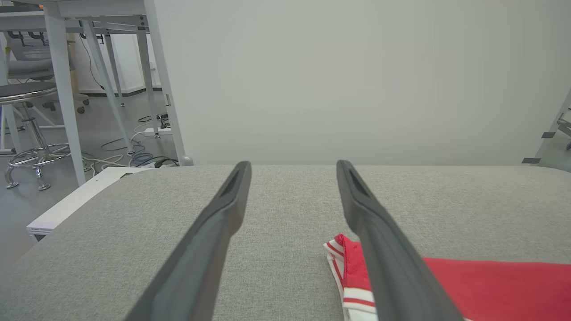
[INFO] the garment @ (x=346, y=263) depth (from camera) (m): 0.233
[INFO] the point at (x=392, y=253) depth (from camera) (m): 0.061
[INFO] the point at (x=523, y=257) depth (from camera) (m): 0.251
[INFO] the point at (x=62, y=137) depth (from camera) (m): 1.559
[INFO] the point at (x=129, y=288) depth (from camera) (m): 0.226
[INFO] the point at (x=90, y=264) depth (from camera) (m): 0.253
